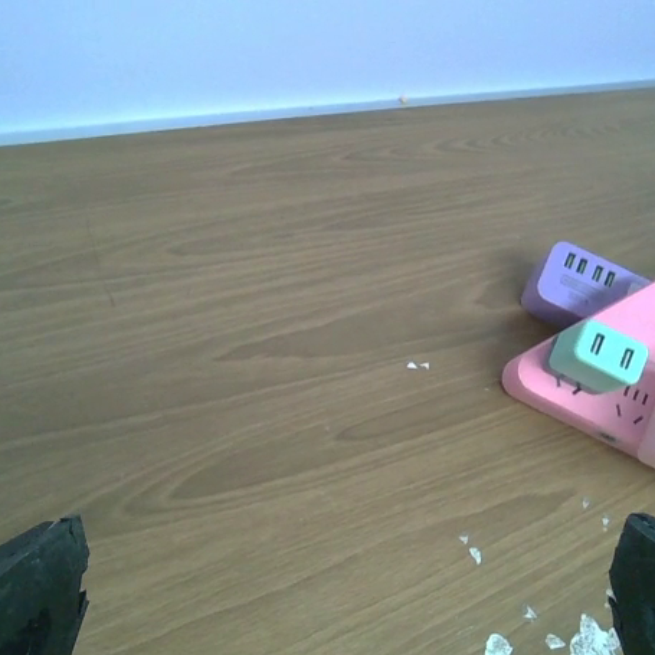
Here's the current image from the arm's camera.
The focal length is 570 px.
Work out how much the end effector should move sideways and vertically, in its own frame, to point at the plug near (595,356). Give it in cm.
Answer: Go 13.8cm right and 6.3cm down.
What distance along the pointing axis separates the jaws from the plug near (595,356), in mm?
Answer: It's 207mm.
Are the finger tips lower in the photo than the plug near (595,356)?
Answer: Yes.
